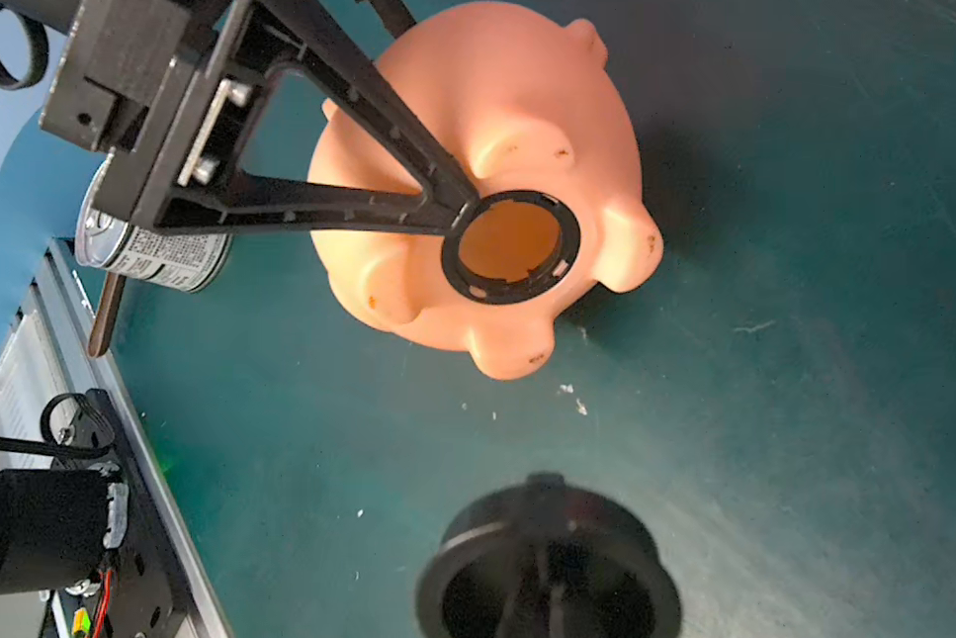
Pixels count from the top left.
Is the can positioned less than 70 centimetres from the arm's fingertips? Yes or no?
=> Yes.
